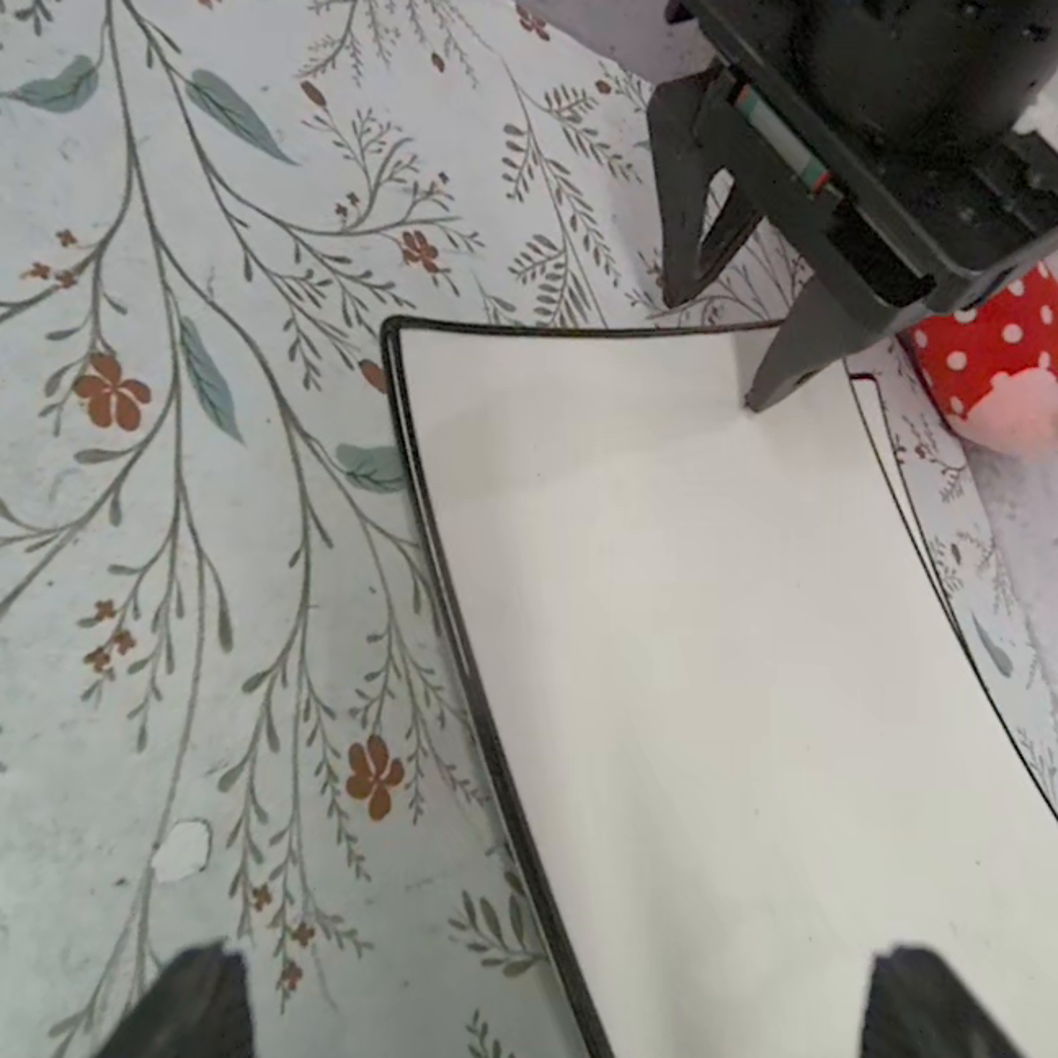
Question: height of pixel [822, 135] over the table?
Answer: 0.107m

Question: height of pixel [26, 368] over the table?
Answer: 0.000m

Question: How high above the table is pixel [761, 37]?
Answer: 0.104m

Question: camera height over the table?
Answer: 0.194m

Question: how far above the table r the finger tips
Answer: 0.113m

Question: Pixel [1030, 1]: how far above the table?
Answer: 0.158m

